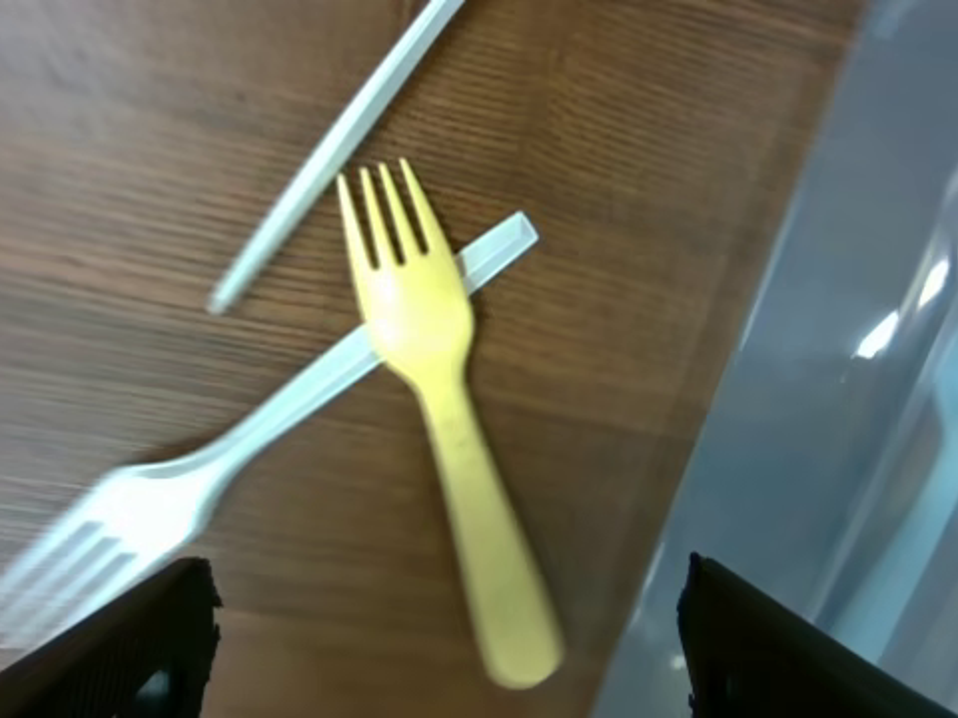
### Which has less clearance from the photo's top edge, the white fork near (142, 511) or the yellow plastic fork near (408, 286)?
the yellow plastic fork

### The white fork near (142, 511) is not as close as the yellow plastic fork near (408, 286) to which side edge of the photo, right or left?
right

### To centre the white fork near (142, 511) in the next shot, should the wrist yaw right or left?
left

